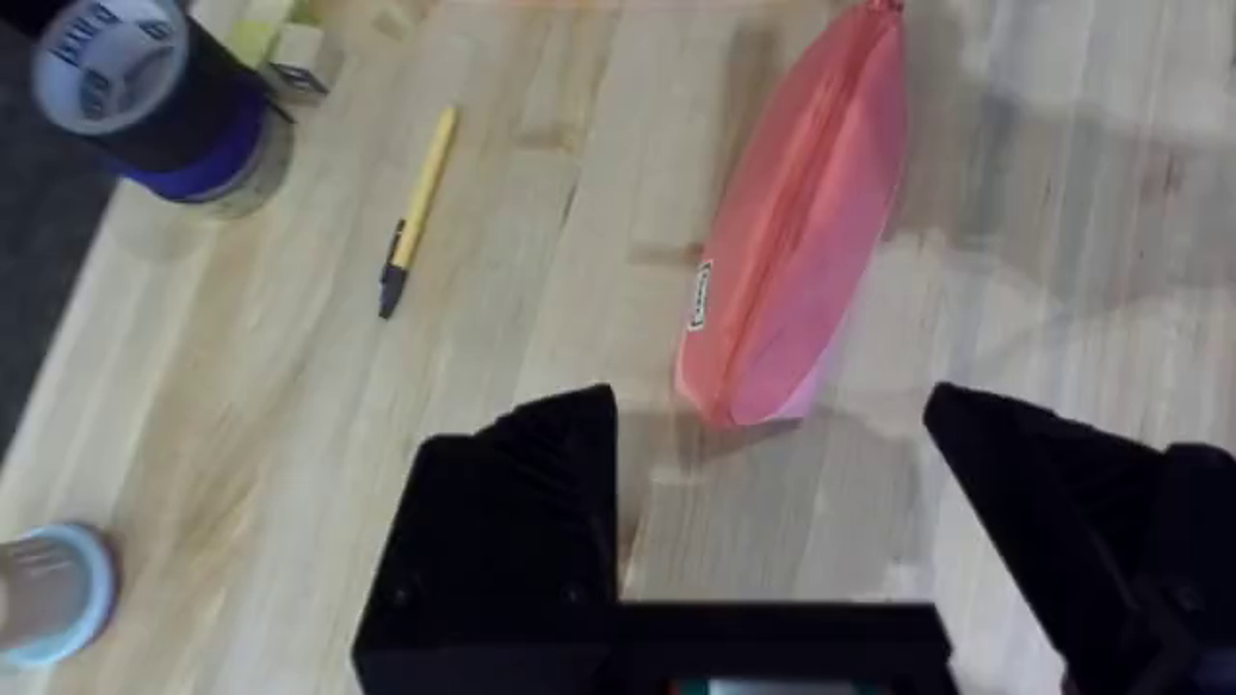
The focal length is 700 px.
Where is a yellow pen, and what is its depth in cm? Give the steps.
Pixel: (410, 228)
Edge pixels: (381, 314), (449, 107)
Span in pixels = √((449 - 381)² + (314 - 107)²) = 218 px
True span ≈ 14.3 cm
Depth = focal length × true span / span in pixels = 700 × 14.3 / 218 = 45.9 cm
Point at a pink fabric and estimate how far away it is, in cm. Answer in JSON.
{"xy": [800, 222], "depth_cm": 33.3}
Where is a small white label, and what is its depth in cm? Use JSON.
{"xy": [705, 267], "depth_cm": 37.5}
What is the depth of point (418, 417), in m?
0.426
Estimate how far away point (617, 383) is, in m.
0.415
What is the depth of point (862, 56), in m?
0.347
